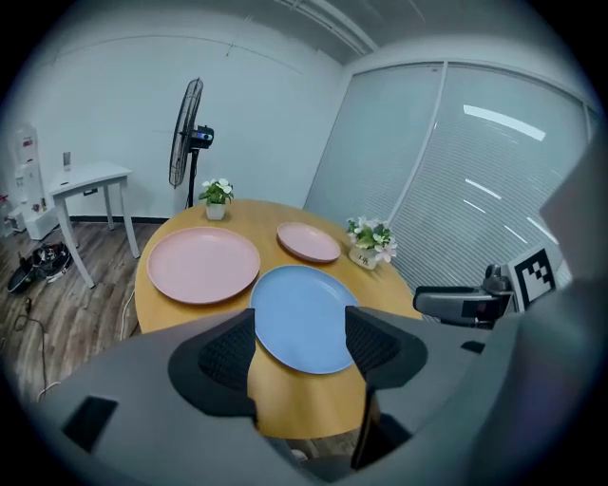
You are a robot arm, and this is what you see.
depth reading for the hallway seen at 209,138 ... no hallway in this image
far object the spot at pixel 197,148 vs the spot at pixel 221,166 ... the spot at pixel 221,166
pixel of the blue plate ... 302,315
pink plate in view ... yep
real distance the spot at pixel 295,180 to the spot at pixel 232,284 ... 1610 millimetres
